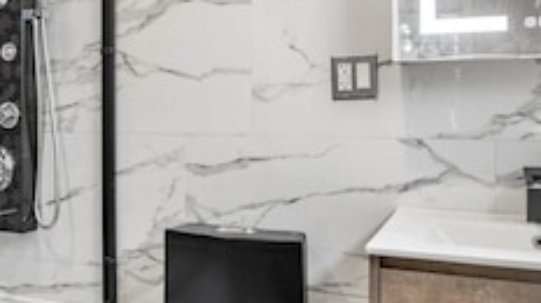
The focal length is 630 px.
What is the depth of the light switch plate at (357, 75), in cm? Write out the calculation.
Edges: (330, 77), (378, 77)
Real size ≈ 13.6 cm
Apparent size = 378 - 330 = 48 px
Distance from the camera = focal length · real size / apparent size = 630 · 13.6 / 48 = 178.5 cm
